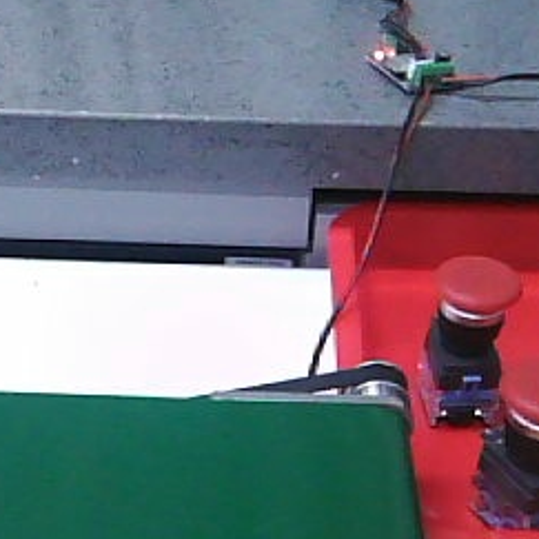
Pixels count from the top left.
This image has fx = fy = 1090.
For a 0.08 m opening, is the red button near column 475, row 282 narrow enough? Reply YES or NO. YES.
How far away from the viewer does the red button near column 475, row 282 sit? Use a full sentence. The red button near column 475, row 282 has a depth from the camera of 0.473 m.
